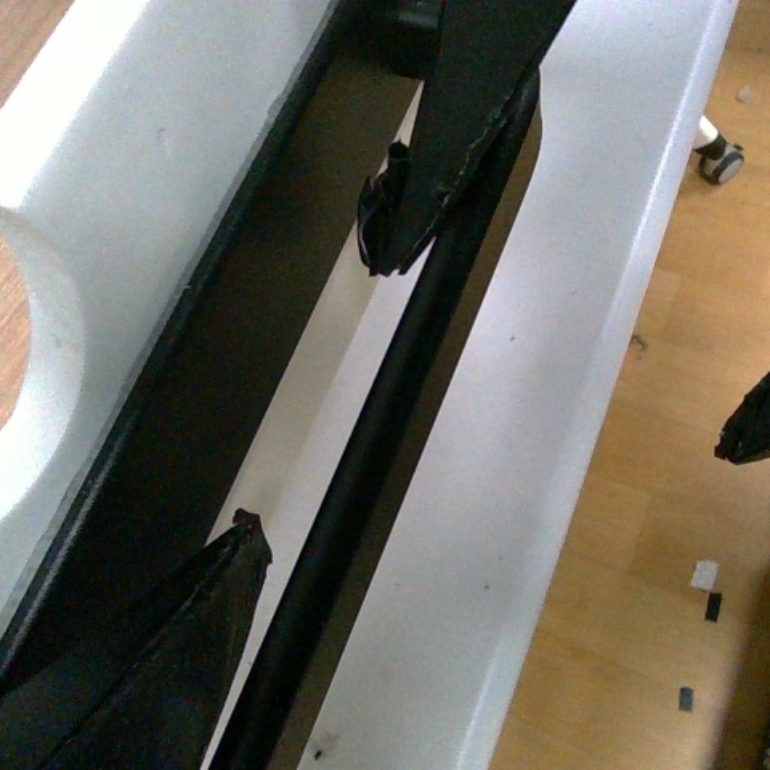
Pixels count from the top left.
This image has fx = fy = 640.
From the fingertips, the distance to the drawer at (151, 175) comes to 70 mm.
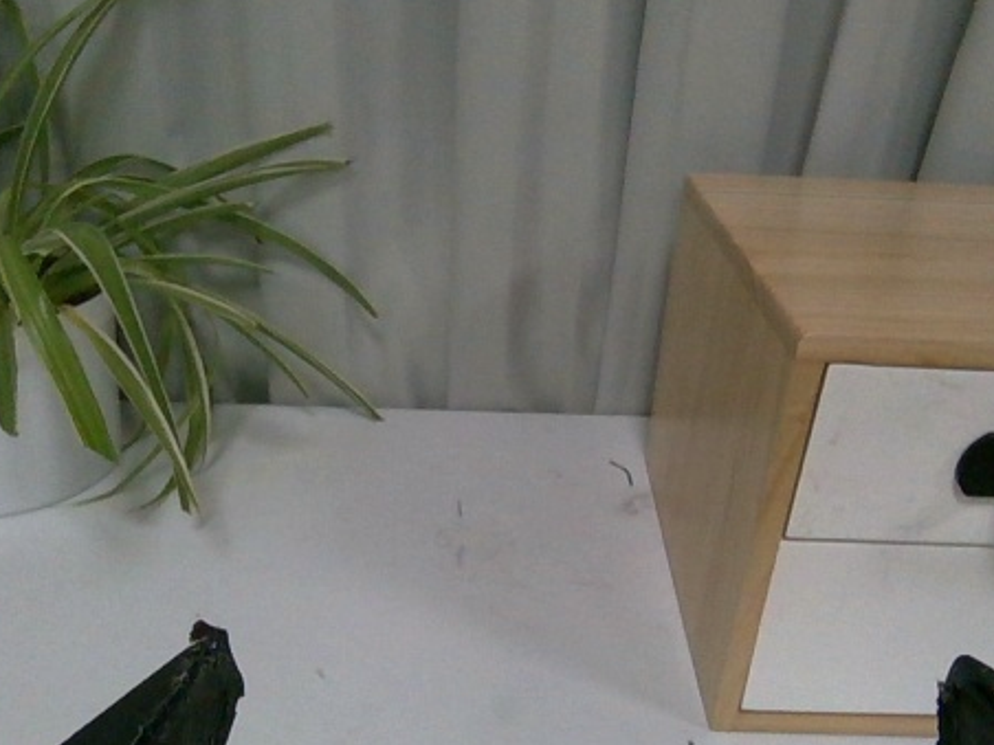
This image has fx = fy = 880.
From the fingertips, the distance to the drawer at (891, 453) comes to 282 mm.
